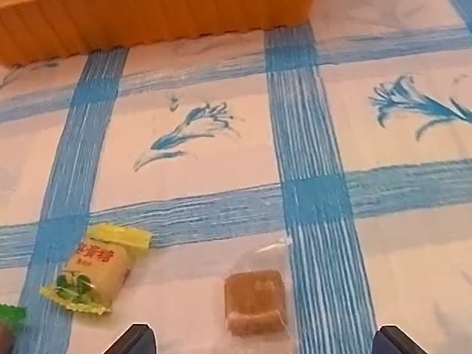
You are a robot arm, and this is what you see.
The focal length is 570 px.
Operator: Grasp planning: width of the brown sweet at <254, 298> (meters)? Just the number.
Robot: 0.022
